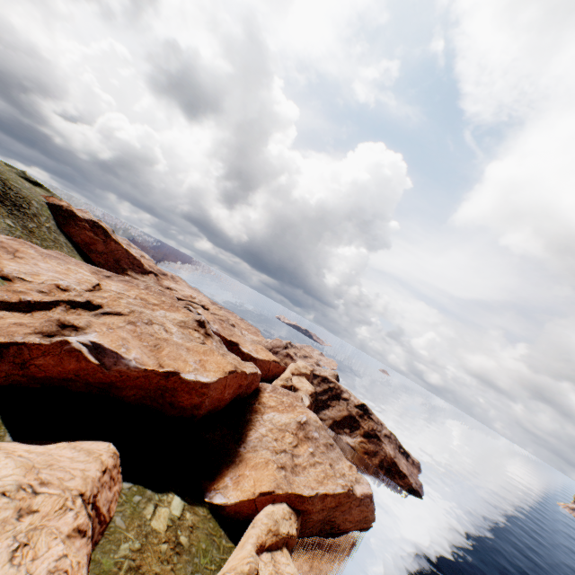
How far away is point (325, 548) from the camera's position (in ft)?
117

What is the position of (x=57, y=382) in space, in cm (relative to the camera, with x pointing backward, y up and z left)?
(-2672, -881, 2142)

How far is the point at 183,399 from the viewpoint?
35.0 metres

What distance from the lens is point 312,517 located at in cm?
3391

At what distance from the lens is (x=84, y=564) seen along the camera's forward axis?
1589 cm

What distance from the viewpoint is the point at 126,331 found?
34688 millimetres

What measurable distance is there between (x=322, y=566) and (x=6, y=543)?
32377 millimetres

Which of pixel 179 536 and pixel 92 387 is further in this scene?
pixel 92 387

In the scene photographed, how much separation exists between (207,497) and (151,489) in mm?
6742

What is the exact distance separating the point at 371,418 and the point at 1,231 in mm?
82311

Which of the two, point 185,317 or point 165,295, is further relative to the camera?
point 165,295

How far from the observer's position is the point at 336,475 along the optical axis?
39.0 meters

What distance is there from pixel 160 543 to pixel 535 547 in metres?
98.4

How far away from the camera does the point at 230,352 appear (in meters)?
60.4

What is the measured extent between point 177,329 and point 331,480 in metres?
31.4

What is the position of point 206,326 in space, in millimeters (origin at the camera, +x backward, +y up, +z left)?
(-56250, -7646, 15908)

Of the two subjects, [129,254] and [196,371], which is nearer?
[196,371]

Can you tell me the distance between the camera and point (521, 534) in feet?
250

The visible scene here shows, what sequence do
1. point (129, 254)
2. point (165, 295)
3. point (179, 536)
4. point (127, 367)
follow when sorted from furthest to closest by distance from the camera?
point (129, 254)
point (165, 295)
point (127, 367)
point (179, 536)

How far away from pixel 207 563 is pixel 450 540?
173 feet

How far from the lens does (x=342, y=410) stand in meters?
75.4

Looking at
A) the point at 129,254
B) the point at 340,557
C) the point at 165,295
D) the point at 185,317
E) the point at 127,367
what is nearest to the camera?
the point at 127,367

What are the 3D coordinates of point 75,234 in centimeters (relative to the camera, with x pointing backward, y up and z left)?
(-6162, 1146, 4535)
